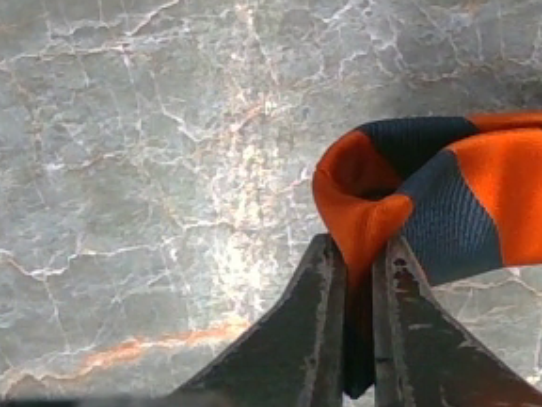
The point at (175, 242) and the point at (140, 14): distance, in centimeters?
6.3
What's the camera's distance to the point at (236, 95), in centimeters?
21.8
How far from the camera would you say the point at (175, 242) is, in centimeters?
23.2
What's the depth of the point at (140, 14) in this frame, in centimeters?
21.7
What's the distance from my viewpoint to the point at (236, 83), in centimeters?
21.8
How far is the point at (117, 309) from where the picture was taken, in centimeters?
24.0
